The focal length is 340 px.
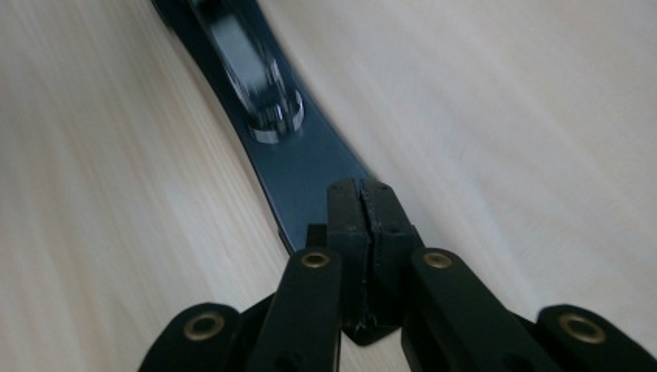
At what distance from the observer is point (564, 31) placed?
0.169m

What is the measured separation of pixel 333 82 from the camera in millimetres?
173

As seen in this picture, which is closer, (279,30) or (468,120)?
(468,120)

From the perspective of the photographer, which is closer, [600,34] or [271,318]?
[271,318]

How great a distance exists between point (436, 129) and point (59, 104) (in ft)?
0.665

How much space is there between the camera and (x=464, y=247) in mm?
149

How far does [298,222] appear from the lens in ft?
0.468

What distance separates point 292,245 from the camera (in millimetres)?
138

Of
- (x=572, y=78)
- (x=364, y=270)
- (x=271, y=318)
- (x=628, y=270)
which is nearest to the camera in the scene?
(x=271, y=318)

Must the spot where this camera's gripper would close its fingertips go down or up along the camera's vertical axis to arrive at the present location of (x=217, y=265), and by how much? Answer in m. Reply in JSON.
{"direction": "down", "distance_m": 0.029}

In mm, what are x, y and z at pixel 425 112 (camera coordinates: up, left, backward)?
(37, -48, -166)

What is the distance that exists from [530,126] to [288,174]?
117mm

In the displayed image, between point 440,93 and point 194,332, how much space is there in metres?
0.154

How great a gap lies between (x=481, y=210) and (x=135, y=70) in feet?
0.637

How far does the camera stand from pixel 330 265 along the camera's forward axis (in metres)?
0.068

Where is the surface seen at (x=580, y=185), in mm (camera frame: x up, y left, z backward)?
(1, -115, -151)

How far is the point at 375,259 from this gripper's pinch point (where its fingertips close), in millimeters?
37

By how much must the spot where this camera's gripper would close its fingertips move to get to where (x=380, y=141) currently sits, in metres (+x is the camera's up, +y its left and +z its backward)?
(0.030, -0.017, -0.052)

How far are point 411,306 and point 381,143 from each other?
4.07 inches

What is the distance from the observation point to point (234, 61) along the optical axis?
134 mm

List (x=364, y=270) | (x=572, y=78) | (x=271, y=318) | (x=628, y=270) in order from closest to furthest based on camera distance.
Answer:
(x=271, y=318)
(x=364, y=270)
(x=628, y=270)
(x=572, y=78)

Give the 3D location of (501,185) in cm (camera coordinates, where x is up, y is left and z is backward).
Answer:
(0.1, -8.0, -15.4)

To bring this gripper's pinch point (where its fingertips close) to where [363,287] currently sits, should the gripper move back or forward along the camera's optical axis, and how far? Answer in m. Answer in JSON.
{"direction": "back", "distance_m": 0.035}

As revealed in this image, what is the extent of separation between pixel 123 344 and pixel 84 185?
0.269 ft

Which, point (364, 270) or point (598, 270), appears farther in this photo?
point (598, 270)

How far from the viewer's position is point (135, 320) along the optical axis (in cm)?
15.4

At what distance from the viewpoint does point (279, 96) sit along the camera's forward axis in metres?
0.144
